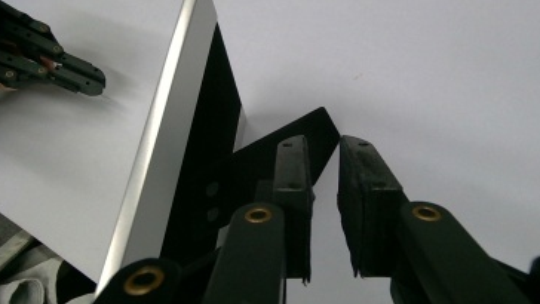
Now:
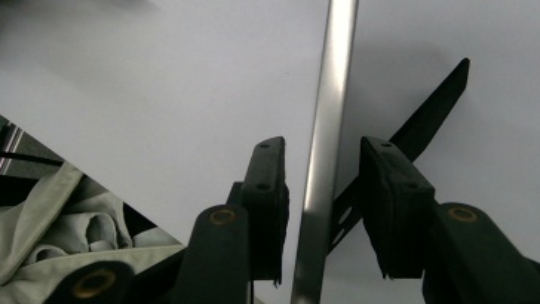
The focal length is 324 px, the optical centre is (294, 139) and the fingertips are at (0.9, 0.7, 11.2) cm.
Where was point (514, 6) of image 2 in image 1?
[368, 84]
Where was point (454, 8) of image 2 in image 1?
[331, 86]
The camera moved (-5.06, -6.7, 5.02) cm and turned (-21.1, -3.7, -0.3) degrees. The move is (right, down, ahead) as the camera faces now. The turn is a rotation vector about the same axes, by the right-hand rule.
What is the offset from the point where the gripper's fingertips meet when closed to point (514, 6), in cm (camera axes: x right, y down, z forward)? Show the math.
Same point in image 1: (368, 84)
Lens distortion: small
Without the rotation = (368, 84) rotated by (21.1, 3.7, 0.3) degrees = (404, -56)
Disparity in x = 404 - 514 = -110 px
Pixels from centre = 404 - 294 = 110 px
Depth = (focal length × move right - pixels from centre × move ahead) / disparity = (324 × (-5.06) - 110 × 5.02) / (-110) = (-1639.44 - 552.2) / (-110) = -2191.64 / (-110) = 19.9 cm
Right of the camera ≈ 13.6 cm
Down from the camera ≈ -8.3 cm
From the fingertips = (right, down, depth) - fingertips = (13.6, -8.3, 19.9) - (0.9, 0.7, 11.2) = (12.7, -9.0, 8.7) cm
Between the fingers? no
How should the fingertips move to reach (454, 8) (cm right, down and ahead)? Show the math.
Same point in image 1: (331, 86)
Lens distortion: small
Without the rotation = (331, 86) rotated by (21.1, 3.7, 0.3) degrees = (360, -52)
Disparity in x = 360 - 454 = -94 px
Pixels from centre = 360 - 294 = 66 px
Depth = (focal length × move right - pixels from centre × move ahead) / disparity = (324 × (-5.06) - 66 × 5.02) / (-94) = (-1639.44 - 331.32) / (-94) = -1970.76 / (-94) = 21.0 cm
Right of the camera ≈ 10.5 cm
Down from the camera ≈ -8.6 cm
From the fingertips = (right, down, depth) - fingertips = (10.5, -8.6, 21.0) - (0.9, 0.7, 11.2) = (9.6, -9.3, 9.8) cm
Between the fingers? no
